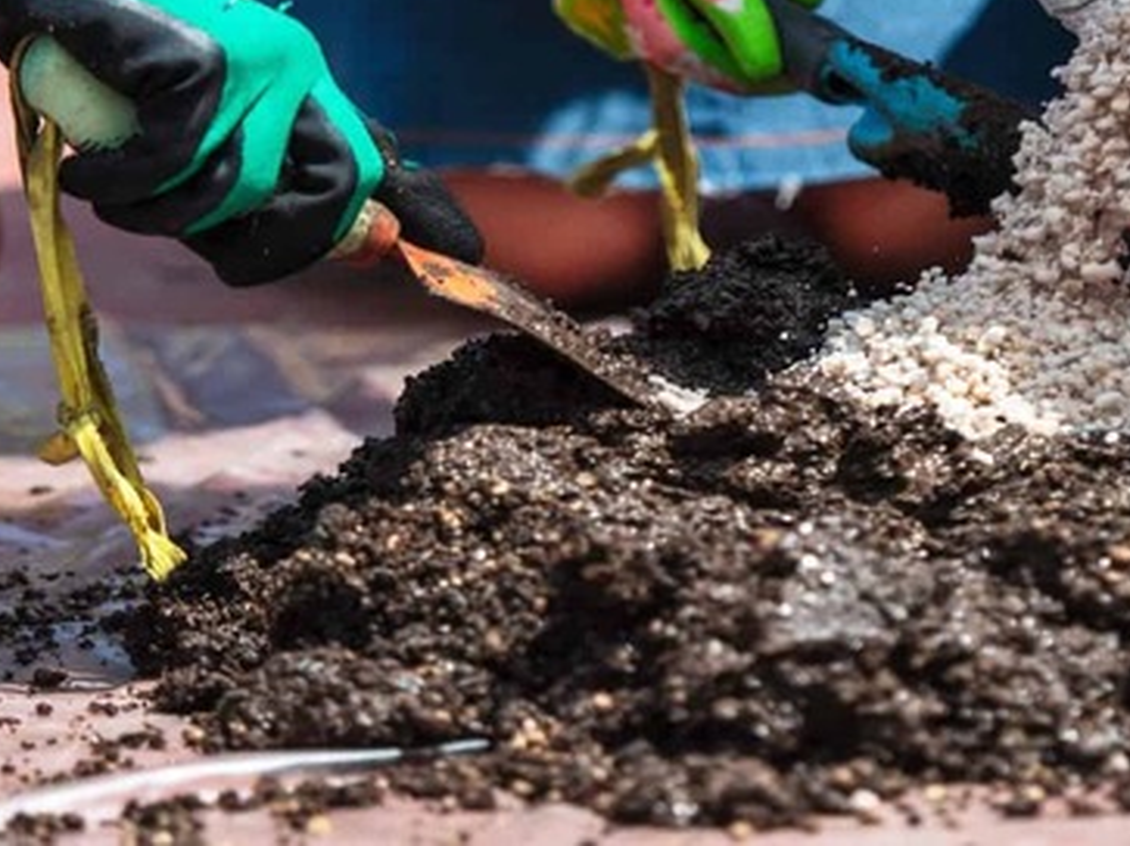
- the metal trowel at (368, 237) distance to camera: 1.31 meters
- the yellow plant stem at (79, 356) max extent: 0.17 meters
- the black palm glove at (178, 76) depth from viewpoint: 1.27 meters
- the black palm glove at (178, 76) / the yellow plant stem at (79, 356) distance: 0.11 meters
